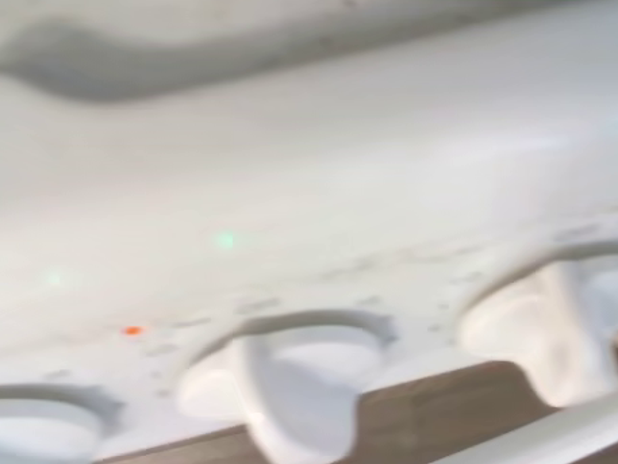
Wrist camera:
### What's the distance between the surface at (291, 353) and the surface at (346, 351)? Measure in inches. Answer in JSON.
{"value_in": 0.6}

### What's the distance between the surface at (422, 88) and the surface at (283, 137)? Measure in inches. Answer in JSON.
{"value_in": 1.0}

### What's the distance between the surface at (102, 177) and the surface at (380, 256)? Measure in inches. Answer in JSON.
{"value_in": 2.2}

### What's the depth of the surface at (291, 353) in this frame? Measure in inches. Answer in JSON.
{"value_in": 6.9}

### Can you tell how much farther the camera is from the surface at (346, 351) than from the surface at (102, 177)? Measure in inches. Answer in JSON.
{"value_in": 1.7}

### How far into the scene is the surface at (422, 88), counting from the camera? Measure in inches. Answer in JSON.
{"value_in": 5.6}

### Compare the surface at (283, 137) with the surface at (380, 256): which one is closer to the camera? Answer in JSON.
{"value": "surface at (283, 137)"}

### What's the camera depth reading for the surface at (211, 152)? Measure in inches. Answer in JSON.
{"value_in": 5.5}

